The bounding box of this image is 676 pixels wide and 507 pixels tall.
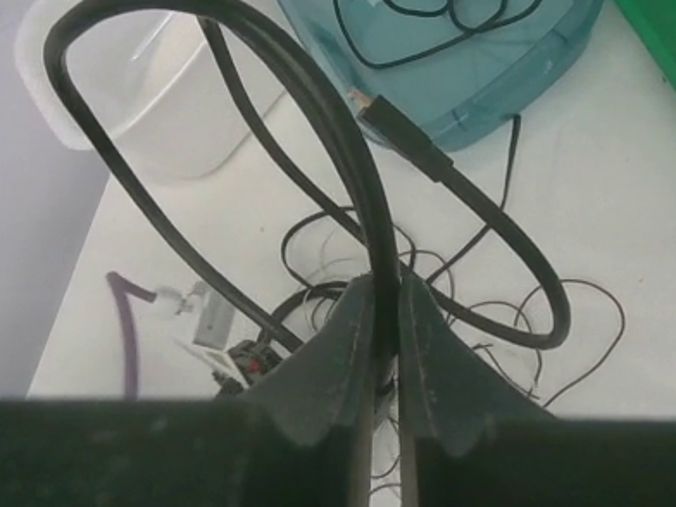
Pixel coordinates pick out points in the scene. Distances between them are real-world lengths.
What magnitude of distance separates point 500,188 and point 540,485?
0.56 m

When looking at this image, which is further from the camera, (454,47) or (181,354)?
(181,354)

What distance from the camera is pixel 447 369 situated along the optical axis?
9.1 cm

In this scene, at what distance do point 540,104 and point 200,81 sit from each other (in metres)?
0.33

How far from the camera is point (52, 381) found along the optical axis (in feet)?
2.71

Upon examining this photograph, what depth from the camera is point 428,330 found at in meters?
0.11

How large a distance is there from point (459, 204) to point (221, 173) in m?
0.31

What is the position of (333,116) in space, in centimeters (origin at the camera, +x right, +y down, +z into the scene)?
(-0.1, -2.8, 13.5)

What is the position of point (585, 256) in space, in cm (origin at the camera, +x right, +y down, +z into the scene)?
(19.5, 0.2, 51.7)

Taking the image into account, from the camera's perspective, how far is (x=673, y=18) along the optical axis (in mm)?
537

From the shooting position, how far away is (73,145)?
0.69 meters

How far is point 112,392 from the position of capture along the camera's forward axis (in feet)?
2.50

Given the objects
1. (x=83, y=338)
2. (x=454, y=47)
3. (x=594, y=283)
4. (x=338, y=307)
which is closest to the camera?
(x=338, y=307)

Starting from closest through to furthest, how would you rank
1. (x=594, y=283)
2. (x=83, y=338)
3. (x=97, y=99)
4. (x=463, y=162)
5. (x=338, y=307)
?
(x=338, y=307) < (x=594, y=283) < (x=463, y=162) < (x=83, y=338) < (x=97, y=99)

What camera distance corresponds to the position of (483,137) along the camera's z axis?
0.59 meters

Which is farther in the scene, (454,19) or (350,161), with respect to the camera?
(454,19)

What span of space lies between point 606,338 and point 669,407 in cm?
6.5

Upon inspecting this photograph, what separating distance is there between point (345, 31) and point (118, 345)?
0.43m

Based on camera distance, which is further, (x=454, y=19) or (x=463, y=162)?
(x=454, y=19)

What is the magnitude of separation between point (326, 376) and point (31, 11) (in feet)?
2.98

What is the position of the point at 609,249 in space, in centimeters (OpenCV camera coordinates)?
(21.1, -0.3, 50.8)

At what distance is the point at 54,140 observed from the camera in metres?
0.90

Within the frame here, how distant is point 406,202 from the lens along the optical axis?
2.061 feet
